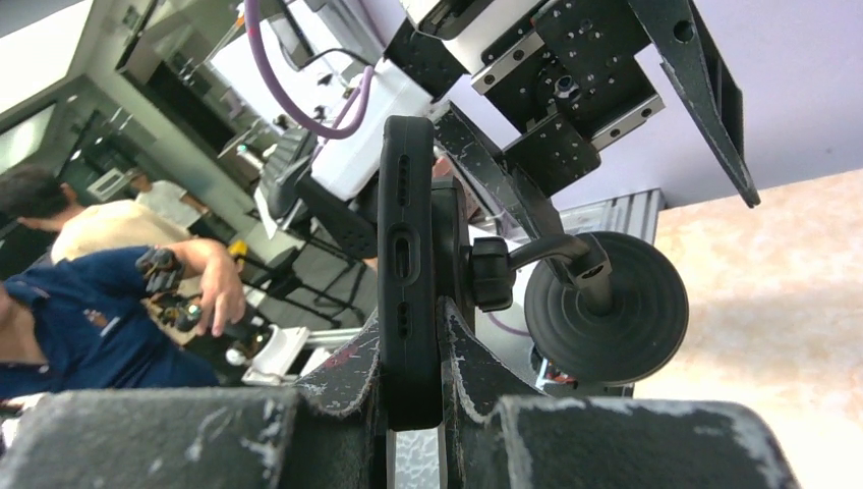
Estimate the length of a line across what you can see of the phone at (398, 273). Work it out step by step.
Real span: about 1.3 cm
Endpoints: (379, 274), (434, 272)
Span in the image = sqrt((434 - 379)^2 + (274 - 272)^2) = 55 px
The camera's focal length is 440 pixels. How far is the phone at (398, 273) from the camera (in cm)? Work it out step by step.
Distance from the camera = focal length * real span / span in the image = 440 * 1.3 / 55 = 10.4 cm
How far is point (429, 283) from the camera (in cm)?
10.0
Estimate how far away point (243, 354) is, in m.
1.00
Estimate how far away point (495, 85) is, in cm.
25.3
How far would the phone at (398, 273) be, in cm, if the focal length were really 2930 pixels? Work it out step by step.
Distance from the camera = focal length * real span / span in the image = 2930 * 1.3 / 55 = 69.3 cm
